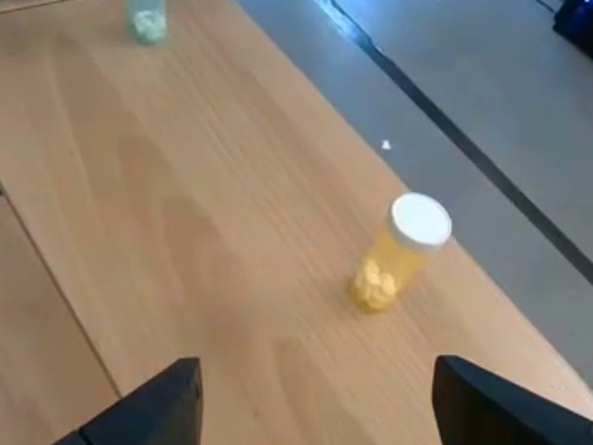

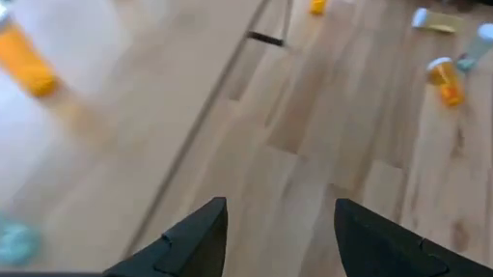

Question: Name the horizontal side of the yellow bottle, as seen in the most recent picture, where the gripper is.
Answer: Left.

